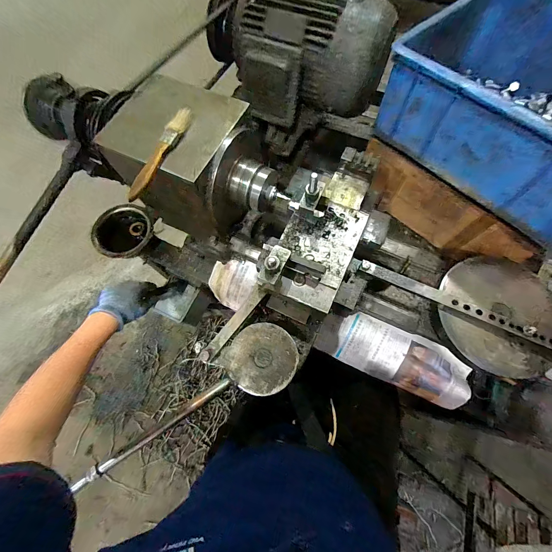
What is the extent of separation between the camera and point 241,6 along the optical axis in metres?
0.544

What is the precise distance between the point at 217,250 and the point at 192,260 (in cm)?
16.7

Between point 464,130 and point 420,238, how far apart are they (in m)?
0.256

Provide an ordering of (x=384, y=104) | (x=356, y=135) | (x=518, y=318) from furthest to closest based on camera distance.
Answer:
(x=356, y=135) > (x=384, y=104) > (x=518, y=318)

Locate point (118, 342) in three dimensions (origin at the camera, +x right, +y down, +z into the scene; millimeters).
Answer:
(-736, 312, 1285)

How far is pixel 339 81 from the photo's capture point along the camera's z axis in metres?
0.526

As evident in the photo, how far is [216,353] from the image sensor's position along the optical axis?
39.7 cm

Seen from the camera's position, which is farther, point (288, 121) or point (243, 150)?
point (243, 150)

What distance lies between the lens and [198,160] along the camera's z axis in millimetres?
374

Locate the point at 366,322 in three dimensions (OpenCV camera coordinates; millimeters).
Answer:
(173, 89, 528)

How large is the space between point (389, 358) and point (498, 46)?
615 millimetres

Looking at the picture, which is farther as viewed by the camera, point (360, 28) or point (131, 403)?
point (131, 403)

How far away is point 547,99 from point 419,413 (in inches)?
43.55

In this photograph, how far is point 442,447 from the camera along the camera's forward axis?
1.106m

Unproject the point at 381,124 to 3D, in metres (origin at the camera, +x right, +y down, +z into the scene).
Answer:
(0.194, -0.278, 0.506)

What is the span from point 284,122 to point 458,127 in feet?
1.049

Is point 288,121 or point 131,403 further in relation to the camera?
point 131,403

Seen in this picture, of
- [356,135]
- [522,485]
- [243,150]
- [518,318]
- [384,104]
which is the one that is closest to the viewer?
[518,318]

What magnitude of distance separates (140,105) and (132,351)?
115.5 centimetres

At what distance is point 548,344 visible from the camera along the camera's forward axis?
0.402 m

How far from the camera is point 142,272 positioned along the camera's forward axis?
4.699 ft

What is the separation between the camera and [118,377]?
1.235 meters

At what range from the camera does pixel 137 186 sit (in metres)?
0.350
